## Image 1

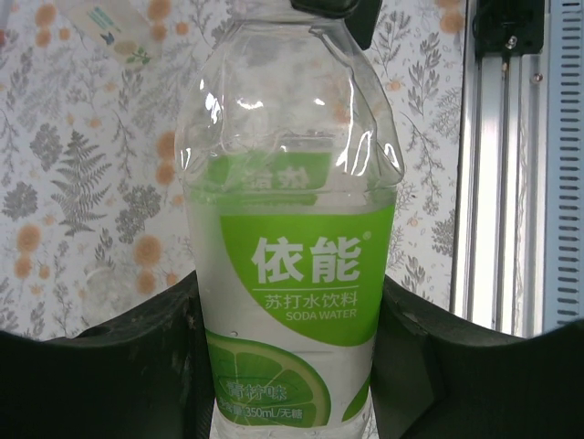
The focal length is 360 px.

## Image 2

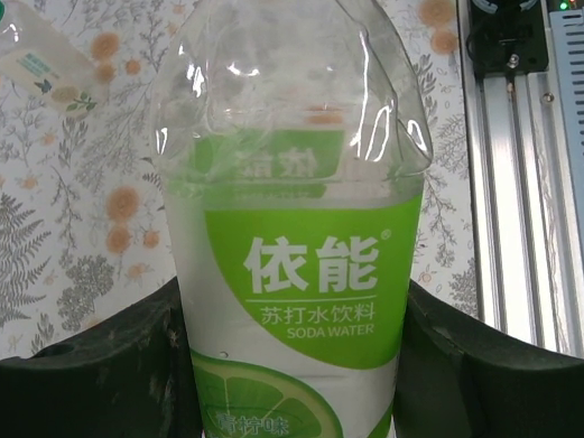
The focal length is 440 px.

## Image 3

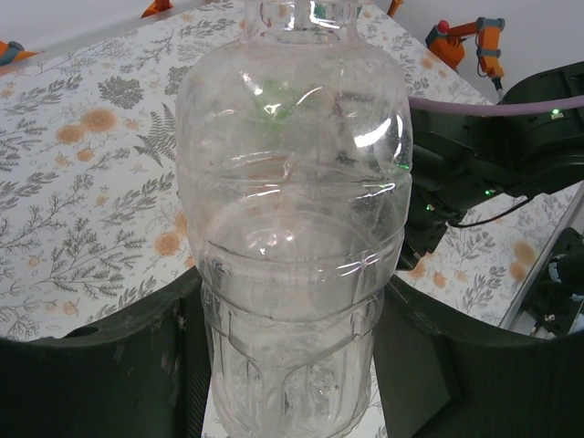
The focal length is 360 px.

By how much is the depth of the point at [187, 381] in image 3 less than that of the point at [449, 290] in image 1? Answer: 0.300 m
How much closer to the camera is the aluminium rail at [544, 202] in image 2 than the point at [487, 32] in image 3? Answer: 0.301 m
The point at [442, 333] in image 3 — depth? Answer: 0.074 m
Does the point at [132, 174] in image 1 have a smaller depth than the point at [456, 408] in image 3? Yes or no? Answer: no
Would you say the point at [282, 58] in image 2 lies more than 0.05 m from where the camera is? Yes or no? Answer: yes
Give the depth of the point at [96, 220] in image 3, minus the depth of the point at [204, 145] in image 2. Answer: 0.341 m
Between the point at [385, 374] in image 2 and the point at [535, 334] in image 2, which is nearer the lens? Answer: the point at [385, 374] in image 2
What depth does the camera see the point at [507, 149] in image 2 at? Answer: 0.429 m
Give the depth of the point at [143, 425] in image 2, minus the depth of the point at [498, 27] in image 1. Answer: -0.339 m
